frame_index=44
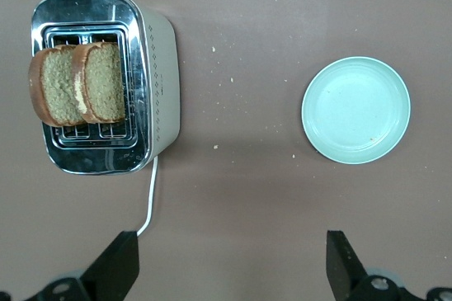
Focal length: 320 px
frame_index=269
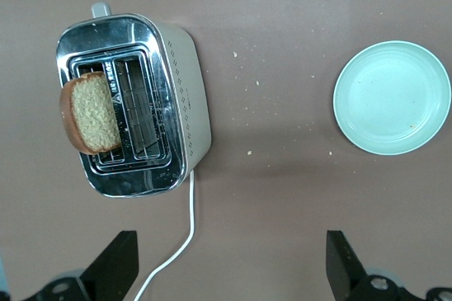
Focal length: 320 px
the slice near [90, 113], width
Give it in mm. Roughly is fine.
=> 72
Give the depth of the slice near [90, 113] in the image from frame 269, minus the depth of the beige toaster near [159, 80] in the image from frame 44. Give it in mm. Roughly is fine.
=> -64
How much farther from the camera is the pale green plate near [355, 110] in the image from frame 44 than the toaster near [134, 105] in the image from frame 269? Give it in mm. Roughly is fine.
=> 153
